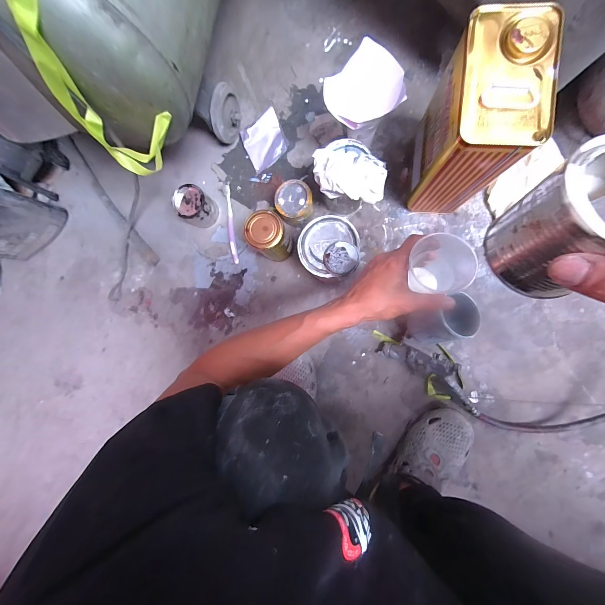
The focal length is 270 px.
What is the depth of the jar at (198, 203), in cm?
60.4
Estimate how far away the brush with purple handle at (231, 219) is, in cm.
62.5
